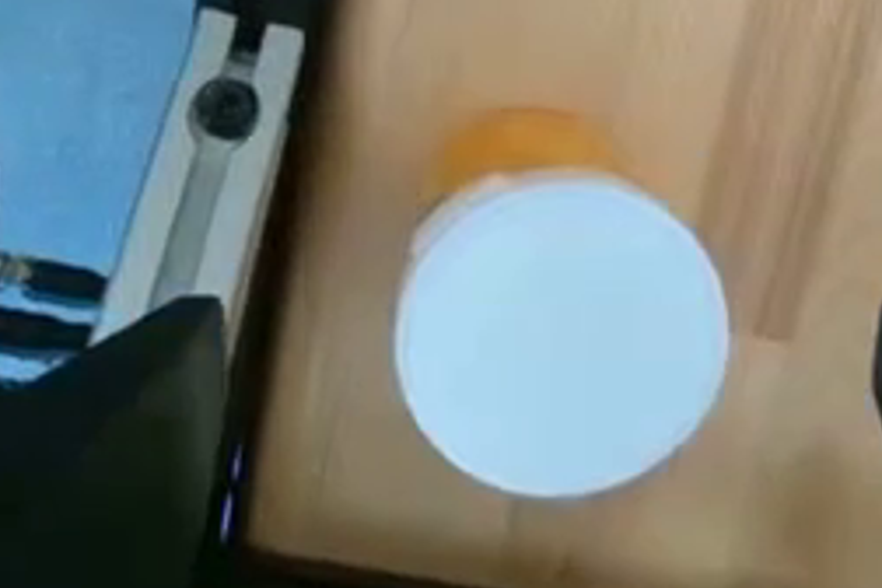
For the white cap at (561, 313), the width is 4.4cm.
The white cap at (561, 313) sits 14.8cm from the camera.
